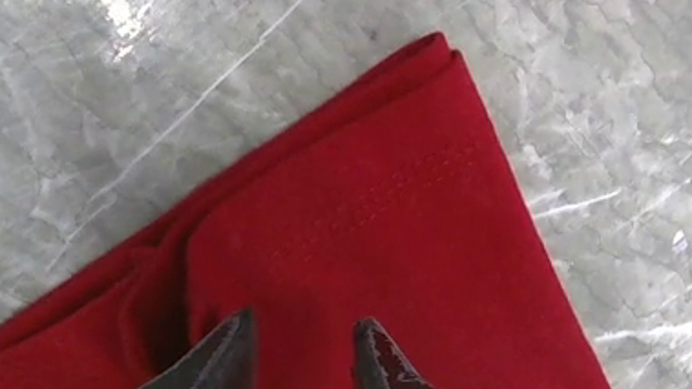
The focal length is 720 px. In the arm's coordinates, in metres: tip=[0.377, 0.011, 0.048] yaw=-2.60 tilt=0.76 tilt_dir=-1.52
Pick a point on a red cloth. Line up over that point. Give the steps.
Red cloth: at (380, 210)
Where the gripper would land: (256, 291)
Gap right in the image: about 0.033 m
Gap up in the image: about 0.018 m
Image right, in the arm's axes = (cos(yaw), sin(yaw)) = (cos(-2.60), sin(-2.60)) = (-0.857, -0.516)
Image up, in the arm's axes = (-sin(yaw), cos(yaw)) = (0.516, -0.857)
Move = gap right * image right + gap up * image up = 0.033 * (-0.857, -0.516) + 0.018 * (0.516, -0.857) = (-0.019, -0.032) m
New position = tip + move = (0.377, 0.011) + (-0.019, -0.032) = (0.358, -0.021) m
Length of the move = sqrt((-0.019)^2 + (-0.032)^2) = 0.037 m
Lined up already (within 0.02 m)? 0.037 >= 0.02, so no
